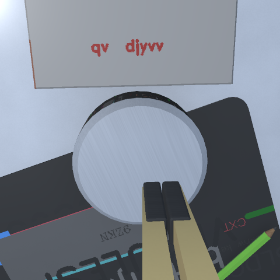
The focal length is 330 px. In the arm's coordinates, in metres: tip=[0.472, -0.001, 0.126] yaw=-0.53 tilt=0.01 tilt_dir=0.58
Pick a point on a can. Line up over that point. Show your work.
Can: at (136, 153)
Spot straight below the gripper: (153, 152)
Gap right in the image ≈ -0.009 m
Gap up in the image ≈ 0.000 m
Image right, in the arm's axes = (cos(yaw), sin(yaw)) = (cos(-0.53), sin(-0.53)) = (0.863, -0.506)
Image up, in the arm's axes = (-sin(yaw), cos(yaw)) = (0.506, 0.863)
Move = gap right · image right + gap up · image up = -0.009 · (0.863, -0.506) + 0.000 · (0.506, 0.863) = (-0.008, 0.005) m
Goal = tip + move = (0.472, -0.001) + (-0.008, 0.005) = (0.464, 0.004) m
Distance to move = √((-0.008)² + 0.005²) = 0.009 m
Lined up to begin with (within 0.02 m)? 0.009 < 0.02, so yes
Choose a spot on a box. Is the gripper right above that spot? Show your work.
Box: at (131, 42)
Spot straight below the gripper: (153, 152)
Gap right in the image ≈ -0.011 m
Gap up in the image ≈ 0.065 m
Image right, in the arm's axes = (cos(yaw), sin(yaw)) = (cos(-0.53), sin(-0.53)) = (0.863, -0.506)
Image up, in the arm's axes = (-sin(yaw), cos(yaw)) = (0.506, 0.863)
Move = gap right · image right + gap up · image up = -0.011 · (0.863, -0.506) + 0.065 · (0.506, 0.863) = (0.023, 0.062) m
Goal = tip + move = (0.472, -0.001) + (0.023, 0.062) = (0.495, 0.061) m
Distance to move = √(0.023² + 0.062²) = 0.066 m
Lined up (within 0.02 m)? 0.066 ≥ 0.02, so no
